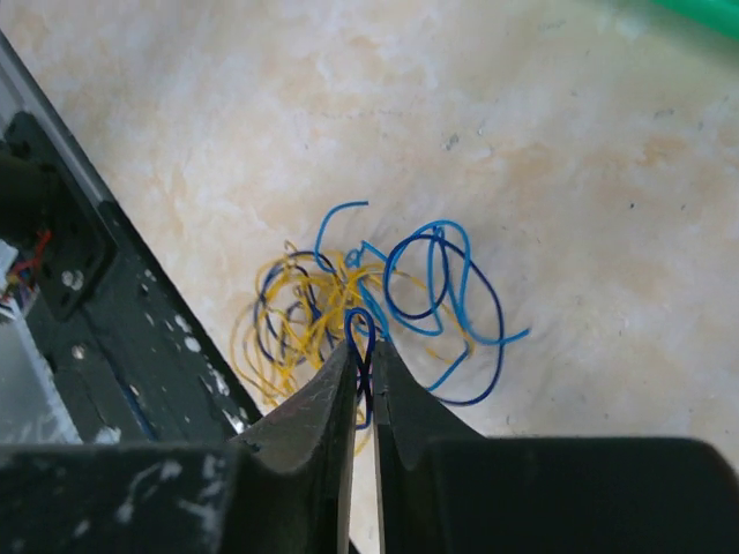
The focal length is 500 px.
Prompt: Work out how far pixel (28,157) is from the camera's viewpoint. (in centimetres)
Response: 40.2 centimetres

Prompt: how far away is pixel (380,275) from the camera in this shot
(in centimetres)
Response: 23.6 centimetres

Prompt: How far is it from pixel (61,367) over to pixel (549,136)? (in centimetres)
Response: 34.1 centimetres

Prompt: Distance of pixel (73,425) relative to pixel (380,275)? (in centimetres)
Response: 24.6 centimetres

Prompt: What's the range from the camera to pixel (641,222)? (in centimetres)
Response: 18.3 centimetres

Prompt: In three-dimensional space, how far apart are pixel (28,157) and pixel (641,222)? (in centimetres)
Response: 44.0 centimetres

Prompt: Seen from the camera, which is farther off, pixel (364,279) or pixel (73,425)?
Response: pixel (73,425)

Prompt: I want to know how far pixel (61,367) is from the camera. (in centimetres)
Response: 34.6 centimetres

